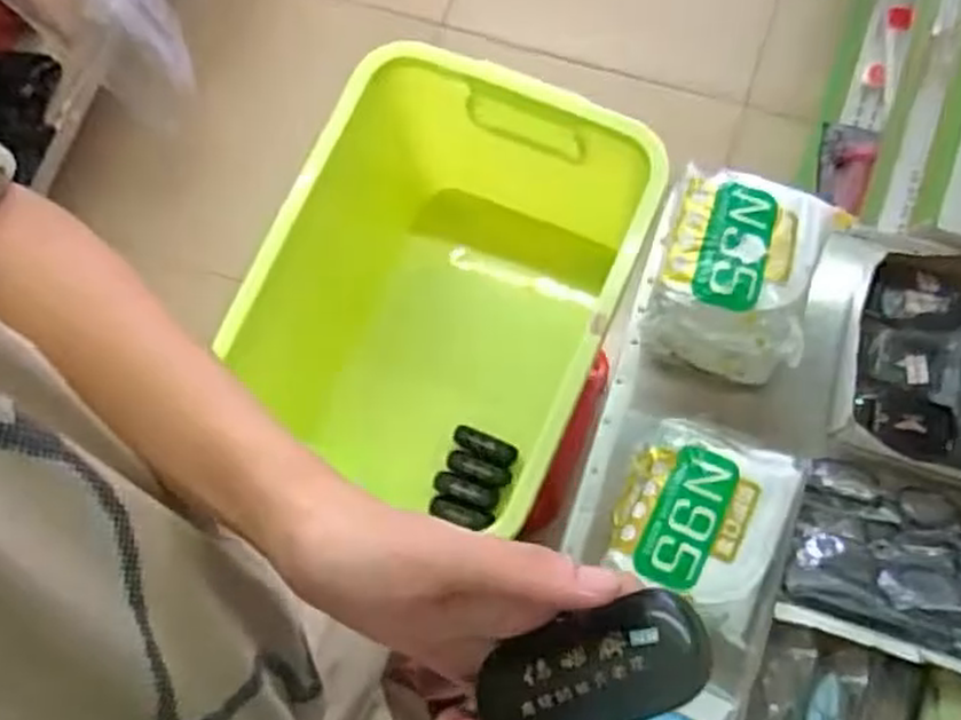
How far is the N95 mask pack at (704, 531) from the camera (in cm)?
66.9
